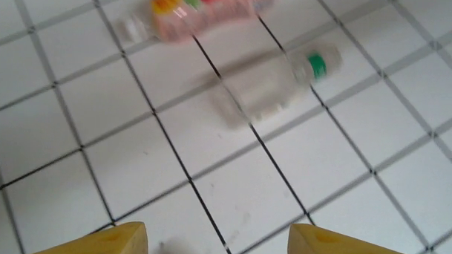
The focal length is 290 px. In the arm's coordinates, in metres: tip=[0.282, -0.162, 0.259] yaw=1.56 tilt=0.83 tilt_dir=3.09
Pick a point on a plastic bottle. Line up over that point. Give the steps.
Plastic bottle: pixel (263, 85)
Where the gripper would land: (207, 241)
Error right in the image ≈ 0.073 m
Error up in the image ≈ 0.196 m
Image right, in the arm's axes = (cos(yaw), sin(yaw)) = (cos(1.56), sin(1.56)) = (0.011, 1.000)
Image up, in the arm's axes = (-sin(yaw), cos(yaw)) = (-1.000, 0.011)
Move = error right × image right + error up × image up = 0.073 × (0.011, 1.000) + 0.196 × (-1.000, 0.011) = (-0.195, 0.075) m
New position = tip + move = (0.282, -0.162) + (-0.195, 0.075) = (0.087, -0.087) m
Distance to move = √((-0.195)² + 0.075²) = 0.209 m
Lined up to begin with (within 0.02 m)? 0.209 ≥ 0.02, so no
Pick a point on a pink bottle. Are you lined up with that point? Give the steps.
Pink bottle: pixel (194, 6)
Where the gripper would land: (207, 241)
Error right in the image ≈ -0.019 m
Error up in the image ≈ 0.270 m
Image right, in the arm's axes = (cos(yaw), sin(yaw)) = (cos(1.56), sin(1.56)) = (0.011, 1.000)
Image up, in the arm's axes = (-sin(yaw), cos(yaw)) = (-1.000, 0.011)
Move = error right × image right + error up × image up = -0.019 × (0.011, 1.000) + 0.270 × (-1.000, 0.011) = (-0.270, -0.016) m
New position = tip + move = (0.282, -0.162) + (-0.270, -0.016) = (0.012, -0.178) m
Distance to move = √((-0.270)² + (-0.016)²) = 0.270 m
Lined up (within 0.02 m)? 0.270 ≥ 0.02, so no
